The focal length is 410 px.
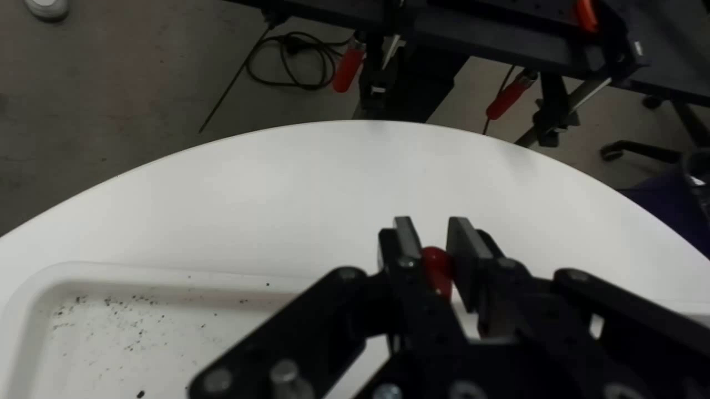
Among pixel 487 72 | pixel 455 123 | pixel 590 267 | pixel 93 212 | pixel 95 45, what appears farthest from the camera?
pixel 487 72

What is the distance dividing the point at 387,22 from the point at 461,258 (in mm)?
256

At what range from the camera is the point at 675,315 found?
0.351 feet

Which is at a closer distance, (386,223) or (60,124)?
(386,223)

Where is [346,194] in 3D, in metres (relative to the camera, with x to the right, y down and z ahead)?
(-0.007, -0.004, 0.346)

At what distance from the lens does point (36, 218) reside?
275mm

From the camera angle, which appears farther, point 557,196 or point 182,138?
point 182,138

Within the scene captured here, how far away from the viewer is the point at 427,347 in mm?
86

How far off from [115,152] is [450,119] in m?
1.015

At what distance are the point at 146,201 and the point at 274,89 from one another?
100.9cm

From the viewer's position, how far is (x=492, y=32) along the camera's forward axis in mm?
373

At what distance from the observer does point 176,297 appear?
0.270 meters

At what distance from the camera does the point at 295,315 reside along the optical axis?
0.334 feet

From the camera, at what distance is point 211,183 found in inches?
12.50

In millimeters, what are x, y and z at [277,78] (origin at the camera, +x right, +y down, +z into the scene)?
(-236, -375, 1257)

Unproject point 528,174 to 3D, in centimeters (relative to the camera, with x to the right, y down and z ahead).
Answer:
(17.4, -2.5, 40.6)

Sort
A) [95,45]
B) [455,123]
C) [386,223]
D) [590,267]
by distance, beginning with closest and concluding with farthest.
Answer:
[386,223] < [590,267] < [95,45] < [455,123]

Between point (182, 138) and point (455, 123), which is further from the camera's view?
point (455, 123)

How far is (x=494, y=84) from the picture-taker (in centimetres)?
149.1

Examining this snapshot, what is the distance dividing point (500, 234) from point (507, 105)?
262 mm

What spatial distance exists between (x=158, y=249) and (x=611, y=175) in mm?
1757

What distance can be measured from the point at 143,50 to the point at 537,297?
1.327 metres

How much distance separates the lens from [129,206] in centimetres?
29.5
